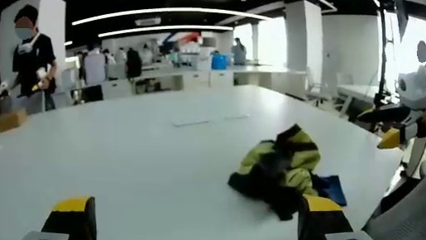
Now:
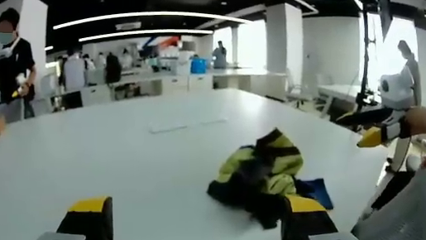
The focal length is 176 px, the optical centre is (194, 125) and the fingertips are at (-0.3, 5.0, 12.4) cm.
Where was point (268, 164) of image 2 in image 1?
[287, 158]
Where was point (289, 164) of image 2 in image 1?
[307, 159]
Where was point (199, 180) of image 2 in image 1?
[220, 172]
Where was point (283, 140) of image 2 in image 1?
[302, 135]
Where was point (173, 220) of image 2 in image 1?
[193, 210]
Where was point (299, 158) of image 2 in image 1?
[316, 154]
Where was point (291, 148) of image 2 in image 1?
[309, 144]
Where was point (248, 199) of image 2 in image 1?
[267, 191]
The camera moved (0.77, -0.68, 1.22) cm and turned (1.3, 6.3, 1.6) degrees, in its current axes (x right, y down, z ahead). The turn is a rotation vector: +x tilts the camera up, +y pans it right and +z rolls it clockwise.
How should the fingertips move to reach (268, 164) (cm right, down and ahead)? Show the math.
Match in image 1: (287, 158)
Lens distortion: too large to triangulate
Depth ≈ 29.0 cm
Right of the camera ≈ 13.2 cm
Down from the camera ≈ 6.9 cm
From the fingertips = (right, down, depth) − fingertips = (13.2, 6.9, 29.0) − (-0.3, 5.0, 12.4) = (13.5, 1.9, 16.6) cm
Would closing now pinch that exact spot? no
